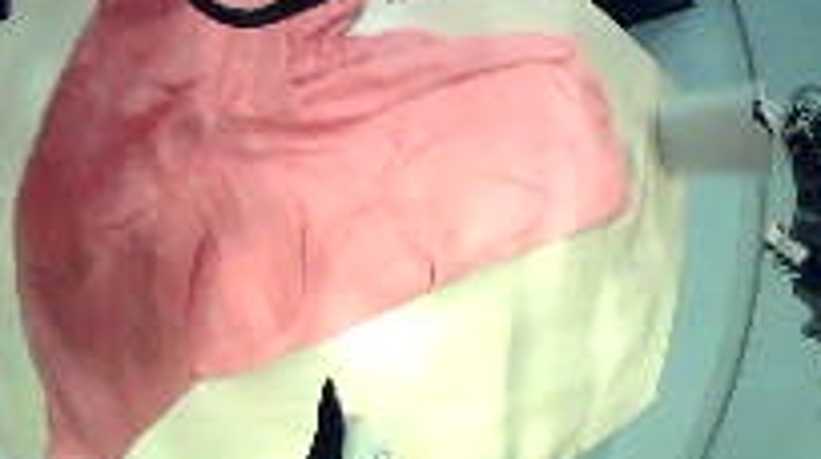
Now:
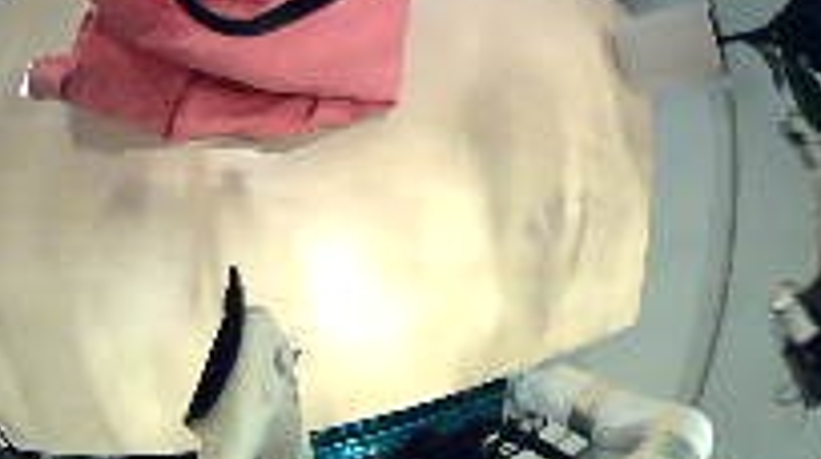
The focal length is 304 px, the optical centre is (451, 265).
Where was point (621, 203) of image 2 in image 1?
[652, 301]
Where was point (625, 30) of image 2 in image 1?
[672, 113]
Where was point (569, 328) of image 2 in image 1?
[592, 431]
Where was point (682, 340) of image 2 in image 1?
[697, 395]
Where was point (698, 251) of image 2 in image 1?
[719, 311]
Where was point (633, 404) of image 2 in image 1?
out of view
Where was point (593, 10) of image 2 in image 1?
[640, 91]
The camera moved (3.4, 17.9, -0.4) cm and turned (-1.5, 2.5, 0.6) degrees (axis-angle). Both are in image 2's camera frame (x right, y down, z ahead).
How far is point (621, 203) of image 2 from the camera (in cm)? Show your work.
Match in image 1: (652, 301)
Lens distortion: too large to triangulate
Estimated depth ≈ 55.5 cm
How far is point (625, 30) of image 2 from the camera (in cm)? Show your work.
Match in image 1: (672, 113)
Lens distortion: too large to triangulate
Estimated depth ≈ 45.9 cm
